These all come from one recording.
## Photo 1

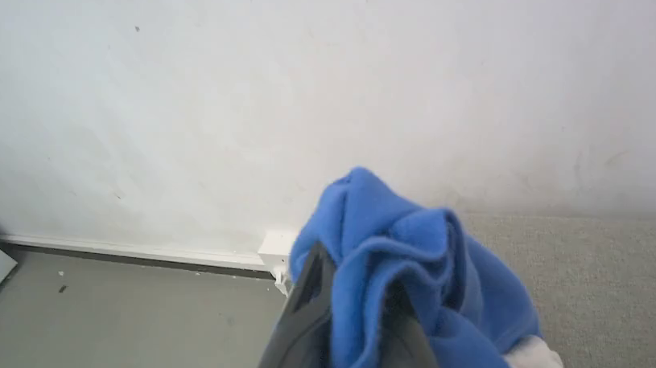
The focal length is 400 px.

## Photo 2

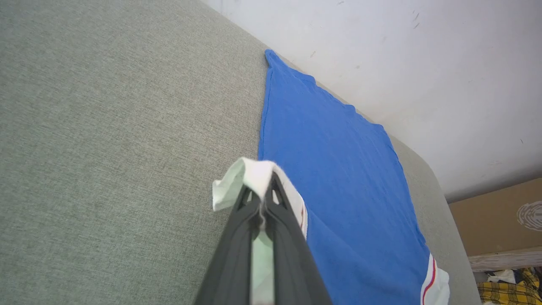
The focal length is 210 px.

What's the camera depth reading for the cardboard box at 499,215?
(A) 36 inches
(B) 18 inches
(A)

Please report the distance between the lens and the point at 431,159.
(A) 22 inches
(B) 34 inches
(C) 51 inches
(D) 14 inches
(B)

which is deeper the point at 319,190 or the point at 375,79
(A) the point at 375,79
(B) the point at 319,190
(A)

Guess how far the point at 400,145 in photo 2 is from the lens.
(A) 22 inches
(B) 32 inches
(A)

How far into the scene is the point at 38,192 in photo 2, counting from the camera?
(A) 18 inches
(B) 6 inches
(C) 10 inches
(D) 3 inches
(B)

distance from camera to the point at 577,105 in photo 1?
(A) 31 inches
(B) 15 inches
(B)

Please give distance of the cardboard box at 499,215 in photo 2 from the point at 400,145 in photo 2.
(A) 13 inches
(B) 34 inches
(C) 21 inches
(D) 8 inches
(B)

